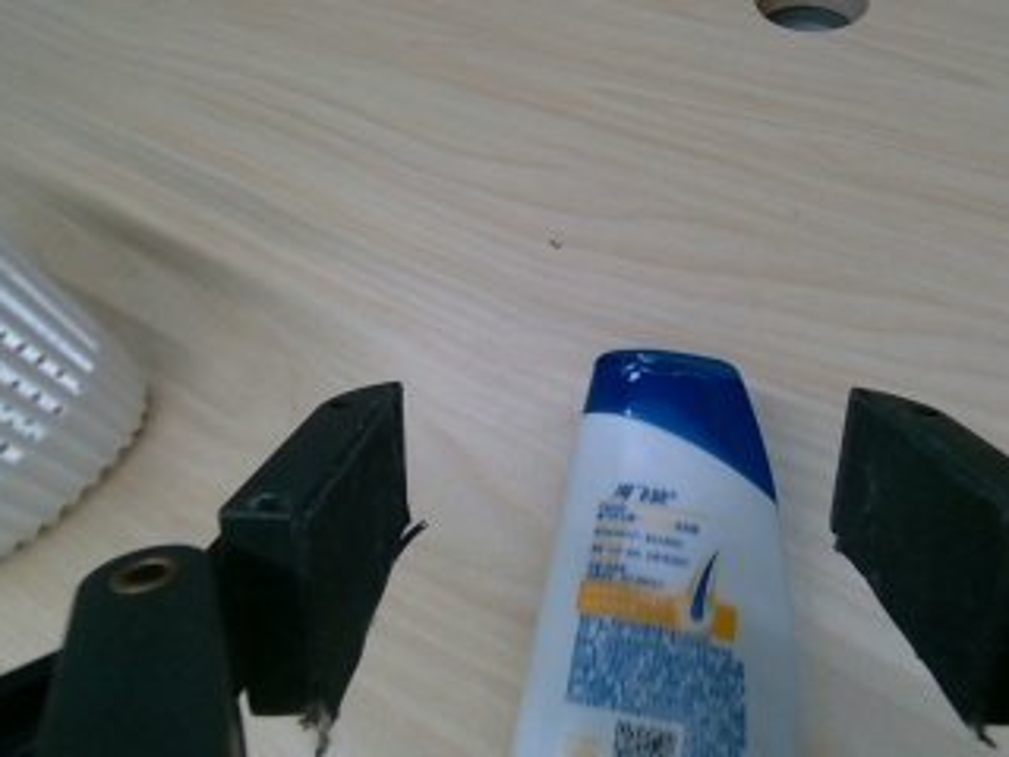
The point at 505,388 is 0 mm above the table.
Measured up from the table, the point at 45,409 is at 39 mm.
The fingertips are 87 mm off the table.
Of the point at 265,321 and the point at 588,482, the point at 265,321 is lower.
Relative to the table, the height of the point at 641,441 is 36 mm.
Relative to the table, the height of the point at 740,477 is 31 mm.
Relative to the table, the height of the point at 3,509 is 23 mm.
